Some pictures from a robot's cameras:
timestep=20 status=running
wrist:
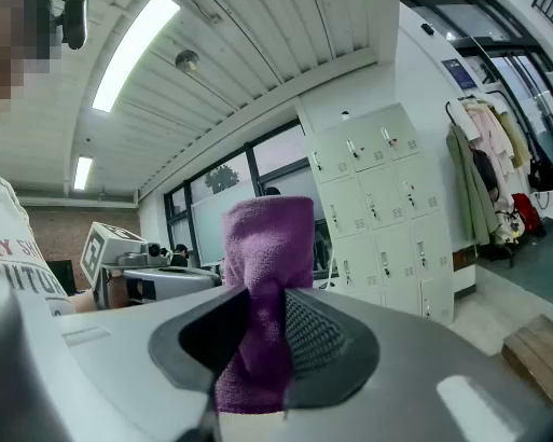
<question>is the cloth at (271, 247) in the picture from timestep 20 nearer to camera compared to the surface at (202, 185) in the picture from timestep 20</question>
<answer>Yes</answer>
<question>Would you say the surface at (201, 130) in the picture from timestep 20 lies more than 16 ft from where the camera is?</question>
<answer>No</answer>
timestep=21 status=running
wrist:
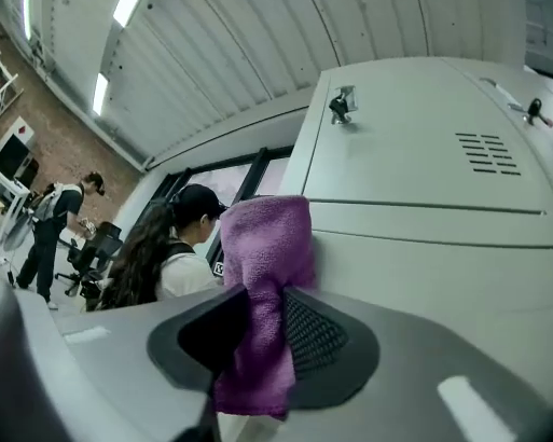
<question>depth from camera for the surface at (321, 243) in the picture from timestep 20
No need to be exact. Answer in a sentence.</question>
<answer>Relative to the camera, the surface at (321, 243) in the picture from timestep 20 sits at a depth of 7 ft.</answer>
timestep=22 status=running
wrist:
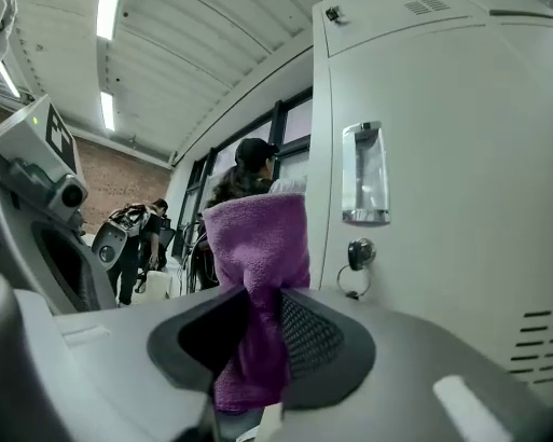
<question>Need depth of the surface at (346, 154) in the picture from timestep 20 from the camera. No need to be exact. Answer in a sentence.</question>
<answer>The depth of the surface at (346, 154) in the picture from timestep 20 is 4 ft.</answer>
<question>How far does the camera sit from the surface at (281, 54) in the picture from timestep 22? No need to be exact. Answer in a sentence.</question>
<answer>The distance between the lens and the surface at (281, 54) in the picture from timestep 22 is 4 ft.</answer>
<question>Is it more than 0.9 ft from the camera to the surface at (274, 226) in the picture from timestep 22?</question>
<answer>No</answer>
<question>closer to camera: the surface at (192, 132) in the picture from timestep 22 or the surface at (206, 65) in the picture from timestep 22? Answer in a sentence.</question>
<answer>Depth-wise, of the surface at (192, 132) in the picture from timestep 22 and the surface at (206, 65) in the picture from timestep 22, the nearer is the surface at (206, 65) in the picture from timestep 22.</answer>
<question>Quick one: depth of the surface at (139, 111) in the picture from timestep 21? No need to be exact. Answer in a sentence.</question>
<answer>The surface at (139, 111) in the picture from timestep 21 lies at roughly 6 ft from the camera.</answer>
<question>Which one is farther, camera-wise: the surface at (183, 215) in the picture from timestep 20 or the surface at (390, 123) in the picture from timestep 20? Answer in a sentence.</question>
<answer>Of the surface at (183, 215) in the picture from timestep 20 and the surface at (390, 123) in the picture from timestep 20, the one sitting further away is the surface at (183, 215) in the picture from timestep 20.</answer>
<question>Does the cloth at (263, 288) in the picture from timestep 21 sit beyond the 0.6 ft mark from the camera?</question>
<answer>No</answer>
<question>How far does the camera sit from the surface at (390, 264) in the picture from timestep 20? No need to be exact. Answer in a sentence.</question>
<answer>Along the camera's viewing axis, the surface at (390, 264) in the picture from timestep 20 is 4 ft out.</answer>
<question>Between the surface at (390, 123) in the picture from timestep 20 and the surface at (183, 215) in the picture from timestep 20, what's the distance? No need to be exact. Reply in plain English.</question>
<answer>Straight-line distance, the surface at (390, 123) in the picture from timestep 20 to the surface at (183, 215) in the picture from timestep 20: 12 ft.</answer>
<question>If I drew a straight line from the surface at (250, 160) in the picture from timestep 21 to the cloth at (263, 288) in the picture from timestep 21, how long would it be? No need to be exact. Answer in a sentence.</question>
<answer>The distance separating the surface at (250, 160) in the picture from timestep 21 and the cloth at (263, 288) in the picture from timestep 21 is roughly 7 ft.</answer>
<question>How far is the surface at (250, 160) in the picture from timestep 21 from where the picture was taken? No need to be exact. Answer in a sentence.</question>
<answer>The z-distance from the camera to the surface at (250, 160) in the picture from timestep 21 is 6 ft.</answer>
